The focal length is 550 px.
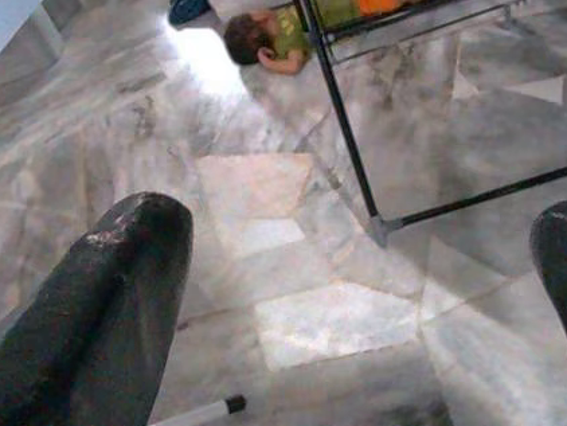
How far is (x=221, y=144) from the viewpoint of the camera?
4.246 feet

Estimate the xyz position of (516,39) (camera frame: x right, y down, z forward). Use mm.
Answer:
(524, -390, 1175)

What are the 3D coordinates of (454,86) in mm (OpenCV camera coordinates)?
(370, -273, 1148)

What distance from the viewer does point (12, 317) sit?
68mm

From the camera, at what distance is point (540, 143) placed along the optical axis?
0.96 meters

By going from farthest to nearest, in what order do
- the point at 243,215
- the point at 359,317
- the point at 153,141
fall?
1. the point at 153,141
2. the point at 243,215
3. the point at 359,317

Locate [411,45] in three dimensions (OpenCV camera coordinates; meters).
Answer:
(0.312, -0.408, 1.295)

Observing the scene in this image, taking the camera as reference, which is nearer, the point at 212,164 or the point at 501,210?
the point at 501,210

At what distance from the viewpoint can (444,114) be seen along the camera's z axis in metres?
1.10

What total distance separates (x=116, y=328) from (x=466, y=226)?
896 mm

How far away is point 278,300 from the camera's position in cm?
94.4

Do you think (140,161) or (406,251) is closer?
(406,251)

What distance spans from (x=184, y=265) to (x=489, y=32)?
4.262 ft

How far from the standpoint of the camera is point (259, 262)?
1.01 metres

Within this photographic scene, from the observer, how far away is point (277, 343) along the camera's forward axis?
2.926 ft

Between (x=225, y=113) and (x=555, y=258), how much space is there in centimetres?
132.1

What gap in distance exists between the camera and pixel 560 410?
68.4 centimetres

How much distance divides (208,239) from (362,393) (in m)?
0.45

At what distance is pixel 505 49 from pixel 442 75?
15.5cm

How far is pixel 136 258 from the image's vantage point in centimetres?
7.6

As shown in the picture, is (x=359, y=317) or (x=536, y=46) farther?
(x=536, y=46)

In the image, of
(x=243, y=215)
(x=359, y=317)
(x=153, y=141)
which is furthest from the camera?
(x=153, y=141)

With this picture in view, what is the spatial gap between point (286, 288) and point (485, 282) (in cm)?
33.1
